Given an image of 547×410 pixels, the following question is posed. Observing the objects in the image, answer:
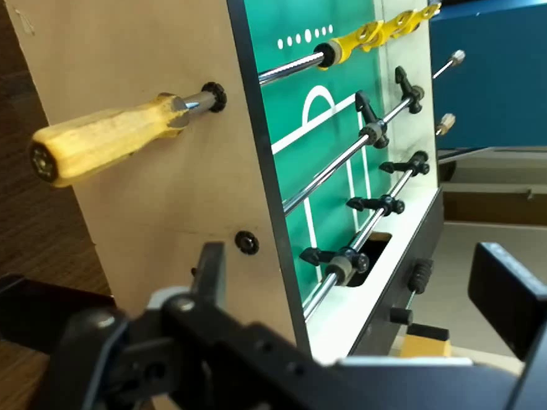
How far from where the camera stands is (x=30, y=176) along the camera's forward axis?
1034 millimetres

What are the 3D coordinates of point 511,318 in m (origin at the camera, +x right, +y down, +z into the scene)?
(0.071, 0.034, 0.138)

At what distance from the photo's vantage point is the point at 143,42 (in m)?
0.419

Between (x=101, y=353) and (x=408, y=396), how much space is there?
2.45 inches

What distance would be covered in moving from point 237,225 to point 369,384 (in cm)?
36.0

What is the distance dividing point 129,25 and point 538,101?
1.784 meters

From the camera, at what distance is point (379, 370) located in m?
0.094

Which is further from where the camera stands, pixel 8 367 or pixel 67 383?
pixel 8 367

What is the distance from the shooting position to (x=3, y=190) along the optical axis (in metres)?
0.981

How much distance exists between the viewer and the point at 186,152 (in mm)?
441

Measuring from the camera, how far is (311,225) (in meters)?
0.801

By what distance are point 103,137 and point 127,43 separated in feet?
0.550

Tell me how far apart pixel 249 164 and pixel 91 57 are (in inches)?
8.00

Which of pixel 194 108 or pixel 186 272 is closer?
pixel 194 108

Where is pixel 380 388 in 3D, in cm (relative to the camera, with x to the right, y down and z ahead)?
(2.1, 3.6, 9.0)

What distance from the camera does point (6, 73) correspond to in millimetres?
974

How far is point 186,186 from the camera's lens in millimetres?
458

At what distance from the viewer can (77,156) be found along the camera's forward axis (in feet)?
0.920

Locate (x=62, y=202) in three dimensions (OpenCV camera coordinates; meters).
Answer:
(-0.521, -0.005, 1.108)

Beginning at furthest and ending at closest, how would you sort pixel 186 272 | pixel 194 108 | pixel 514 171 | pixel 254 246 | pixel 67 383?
pixel 514 171, pixel 186 272, pixel 254 246, pixel 194 108, pixel 67 383

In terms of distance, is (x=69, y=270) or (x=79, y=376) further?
(x=69, y=270)

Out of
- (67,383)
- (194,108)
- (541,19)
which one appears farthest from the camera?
(541,19)

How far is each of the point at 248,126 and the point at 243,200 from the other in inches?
2.87
